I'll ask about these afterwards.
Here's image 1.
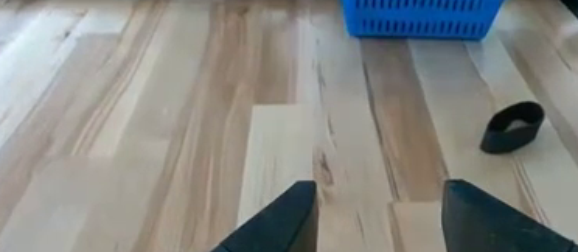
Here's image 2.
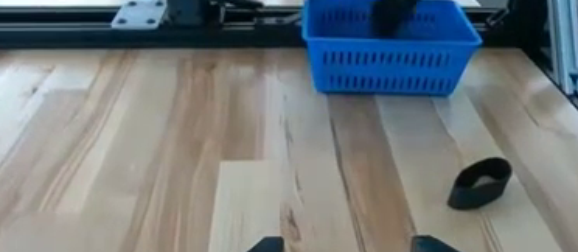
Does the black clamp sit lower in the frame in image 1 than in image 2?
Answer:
no
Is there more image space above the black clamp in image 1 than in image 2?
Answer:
no
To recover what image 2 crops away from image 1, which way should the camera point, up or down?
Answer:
down
